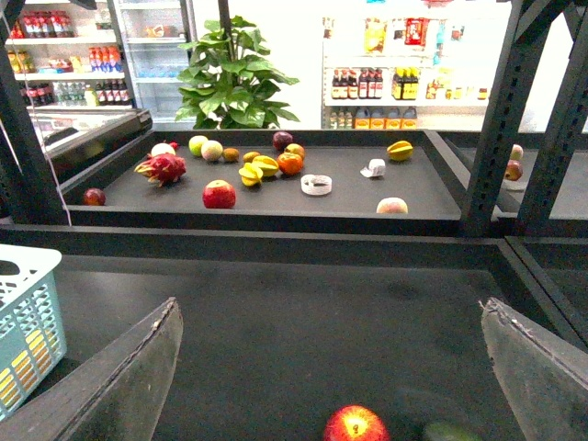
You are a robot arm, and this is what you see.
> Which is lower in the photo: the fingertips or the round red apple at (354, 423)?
the round red apple at (354, 423)
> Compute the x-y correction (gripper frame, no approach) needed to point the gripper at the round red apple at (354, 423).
6.4 centimetres right / 35.9 centimetres down
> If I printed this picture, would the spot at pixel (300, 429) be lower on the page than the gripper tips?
yes
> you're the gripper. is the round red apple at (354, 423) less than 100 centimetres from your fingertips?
yes
